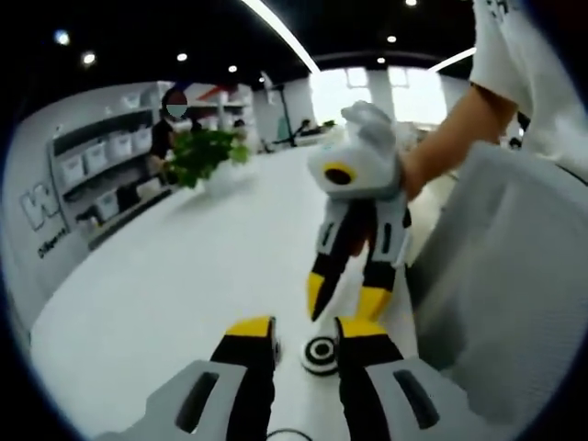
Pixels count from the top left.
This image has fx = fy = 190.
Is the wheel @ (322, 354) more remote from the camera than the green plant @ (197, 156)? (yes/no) No
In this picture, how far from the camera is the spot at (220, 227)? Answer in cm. Close to 45.6 cm.
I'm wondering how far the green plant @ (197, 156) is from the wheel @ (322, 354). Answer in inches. Looks like 28.2 in.
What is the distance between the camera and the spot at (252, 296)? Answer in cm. Looks like 24.3 cm.
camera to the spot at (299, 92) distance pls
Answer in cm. Its depth is about 426.0 cm.
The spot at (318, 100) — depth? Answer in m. About 4.231 m.
